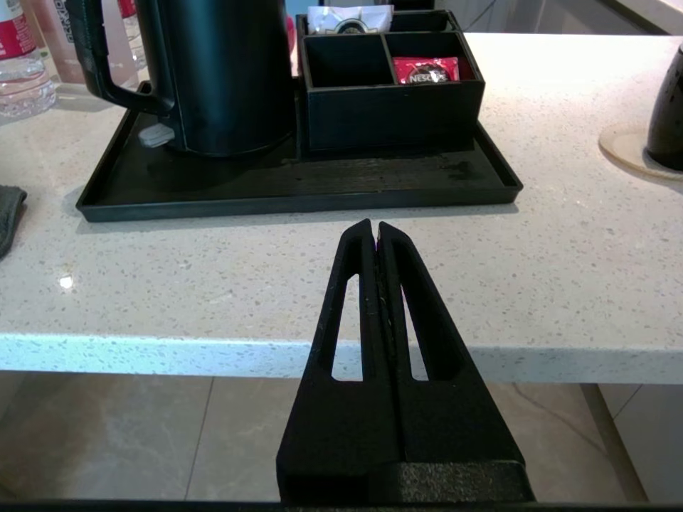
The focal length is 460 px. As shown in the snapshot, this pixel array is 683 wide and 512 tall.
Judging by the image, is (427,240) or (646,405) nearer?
(427,240)

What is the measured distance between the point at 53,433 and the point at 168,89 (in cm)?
117.8

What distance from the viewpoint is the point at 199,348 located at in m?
0.286

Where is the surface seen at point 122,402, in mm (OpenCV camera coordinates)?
(-609, 404, 1250)

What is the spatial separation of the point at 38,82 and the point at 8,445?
1105mm

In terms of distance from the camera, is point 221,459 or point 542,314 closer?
point 542,314

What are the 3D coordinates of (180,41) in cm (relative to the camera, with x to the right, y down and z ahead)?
(-12.8, -16.8, 36.1)

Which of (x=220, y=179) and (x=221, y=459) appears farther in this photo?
(x=221, y=459)

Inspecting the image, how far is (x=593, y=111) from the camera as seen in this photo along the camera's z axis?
0.529 meters

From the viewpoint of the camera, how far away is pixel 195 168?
1.358ft

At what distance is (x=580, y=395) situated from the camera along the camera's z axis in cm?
125.1

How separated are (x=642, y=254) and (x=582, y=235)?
0.044m

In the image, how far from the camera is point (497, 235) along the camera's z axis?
0.367 metres

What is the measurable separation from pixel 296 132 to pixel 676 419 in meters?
0.952

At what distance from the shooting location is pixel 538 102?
544mm

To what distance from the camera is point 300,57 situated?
44.8 centimetres

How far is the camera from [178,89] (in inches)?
15.23
